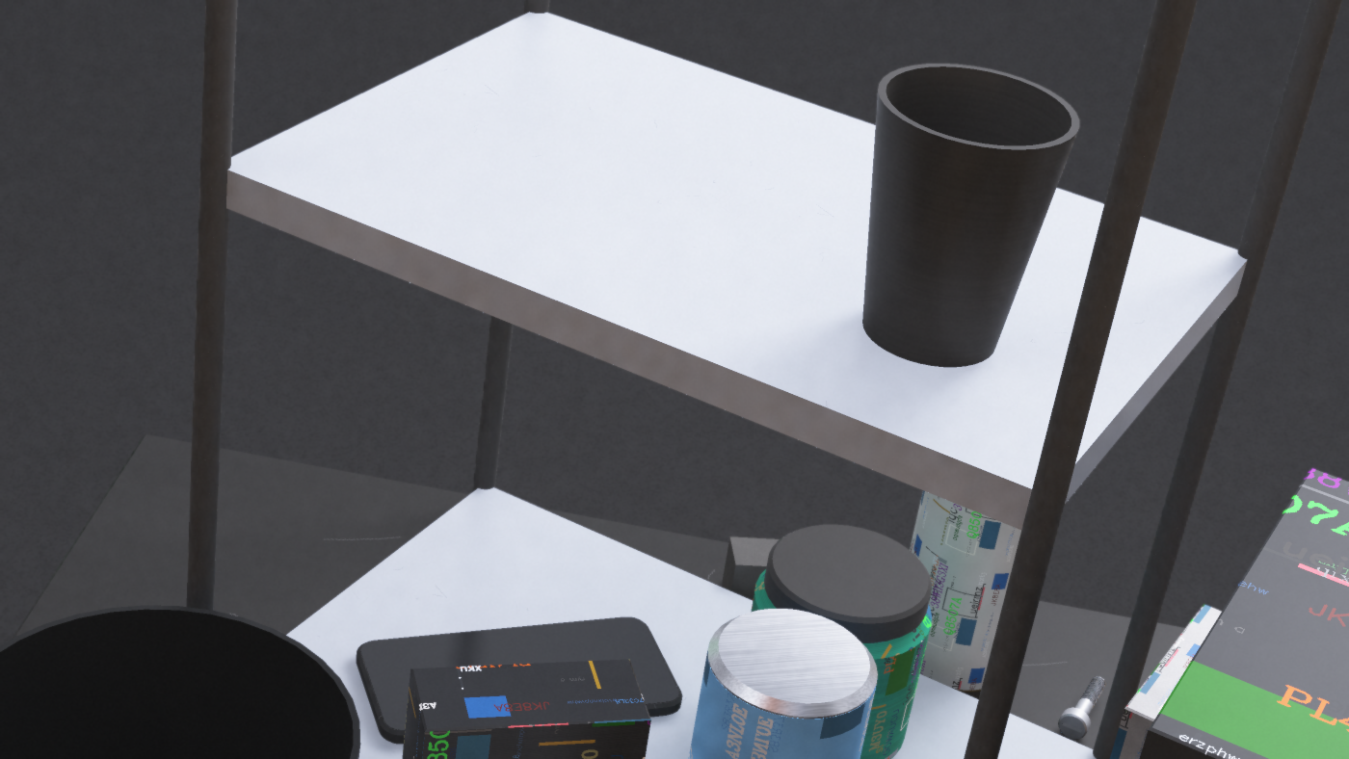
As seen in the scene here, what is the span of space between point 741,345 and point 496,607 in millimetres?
353

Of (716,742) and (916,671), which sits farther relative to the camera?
(916,671)

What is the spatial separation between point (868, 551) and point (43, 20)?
9.735ft

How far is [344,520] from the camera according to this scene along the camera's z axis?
1252mm

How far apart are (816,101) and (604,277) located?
3.039m

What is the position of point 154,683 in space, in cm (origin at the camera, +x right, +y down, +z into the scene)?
(-23.3, 13.6, 102.9)

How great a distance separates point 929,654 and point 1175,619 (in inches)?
62.94

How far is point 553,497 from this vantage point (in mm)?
2754

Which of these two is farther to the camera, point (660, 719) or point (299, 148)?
point (660, 719)

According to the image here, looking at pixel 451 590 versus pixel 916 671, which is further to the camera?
pixel 451 590

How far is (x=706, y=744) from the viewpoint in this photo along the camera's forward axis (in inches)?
39.03

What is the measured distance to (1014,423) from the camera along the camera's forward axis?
2.765ft

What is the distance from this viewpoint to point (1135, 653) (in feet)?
3.598

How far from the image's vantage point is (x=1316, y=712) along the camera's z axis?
689mm

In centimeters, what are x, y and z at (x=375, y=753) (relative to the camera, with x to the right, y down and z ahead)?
(-13.8, 17.3, 106.4)

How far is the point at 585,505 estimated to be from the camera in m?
2.749

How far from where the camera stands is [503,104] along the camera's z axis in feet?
3.365
